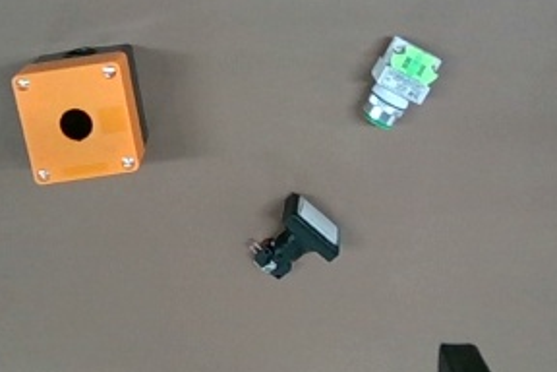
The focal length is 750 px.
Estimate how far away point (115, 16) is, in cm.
54.3
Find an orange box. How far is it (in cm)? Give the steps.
Position in the image: (80, 101)
Endpoints: (70, 52), (92, 176)
Apparent size = √((92 − 70)² + (176 − 52)²) = 126 px
Physical size ≈ 8.5 cm
Depth = focal length × physical size ÷ apparent size = 750 × 8.5 ÷ 126 = 50.6 cm
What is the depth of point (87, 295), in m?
0.597
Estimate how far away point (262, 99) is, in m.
0.563
